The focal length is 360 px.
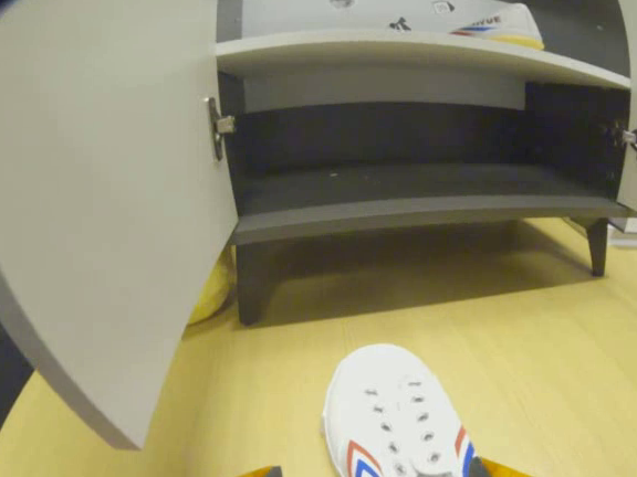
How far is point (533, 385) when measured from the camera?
0.235 m

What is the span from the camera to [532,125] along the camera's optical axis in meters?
0.522

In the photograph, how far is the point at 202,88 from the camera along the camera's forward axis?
0.865ft

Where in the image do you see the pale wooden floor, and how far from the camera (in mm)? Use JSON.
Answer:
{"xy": [608, 384], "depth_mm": 211}

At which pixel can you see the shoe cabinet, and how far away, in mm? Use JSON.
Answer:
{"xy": [420, 197], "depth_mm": 359}

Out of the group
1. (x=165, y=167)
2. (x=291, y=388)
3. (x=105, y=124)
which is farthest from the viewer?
(x=291, y=388)

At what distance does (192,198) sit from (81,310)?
0.476ft

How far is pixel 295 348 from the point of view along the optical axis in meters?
0.332

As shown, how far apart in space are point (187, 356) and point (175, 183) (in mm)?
223

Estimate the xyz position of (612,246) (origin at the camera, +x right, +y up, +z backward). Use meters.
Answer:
(0.499, 0.010, -0.458)

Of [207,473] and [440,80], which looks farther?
[440,80]

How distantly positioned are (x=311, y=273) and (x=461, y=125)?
0.381 m

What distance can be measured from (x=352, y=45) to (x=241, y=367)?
38.2cm

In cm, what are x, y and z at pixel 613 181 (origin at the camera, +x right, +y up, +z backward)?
(37.8, 11.0, -34.4)

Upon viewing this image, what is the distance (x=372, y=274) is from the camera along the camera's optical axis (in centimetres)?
44.8

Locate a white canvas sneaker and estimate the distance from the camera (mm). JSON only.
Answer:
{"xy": [404, 473], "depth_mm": 161}

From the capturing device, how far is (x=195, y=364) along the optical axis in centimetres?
32.2

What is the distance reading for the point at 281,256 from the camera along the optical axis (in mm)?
521

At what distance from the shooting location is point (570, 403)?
20.7 cm

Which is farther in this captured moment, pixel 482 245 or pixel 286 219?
pixel 482 245
